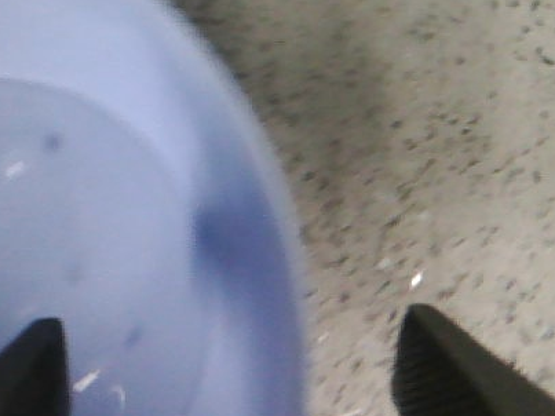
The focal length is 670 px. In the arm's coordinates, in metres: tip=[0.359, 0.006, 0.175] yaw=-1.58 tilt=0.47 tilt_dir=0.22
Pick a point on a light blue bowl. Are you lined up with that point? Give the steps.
Light blue bowl: pixel (24, 145)
Spot straight below the gripper: (245, 352)
Offset right in the picture ~ -0.055 m
Offset up in the picture ~ 0.046 m
Picture right, in the arm's axes = (cos(yaw), sin(yaw)) = (cos(-1.58), sin(-1.58)) = (-0.009, -1.000)
Picture up, in the arm's axes = (-sin(yaw), cos(yaw)) = (1.000, -0.009)
Move = offset right * picture right + offset up * picture up = -0.055 * (-0.009, -1.000) + 0.046 * (1.000, -0.009) = (0.046, 0.055) m
Goal = tip + move = (0.359, 0.006) + (0.046, 0.055) = (0.405, 0.061) m
Distance to move = sqrt(0.046**2 + 0.055**2) = 0.072 m
Lined up (within 0.02 m)? 0.072 >= 0.02, so no
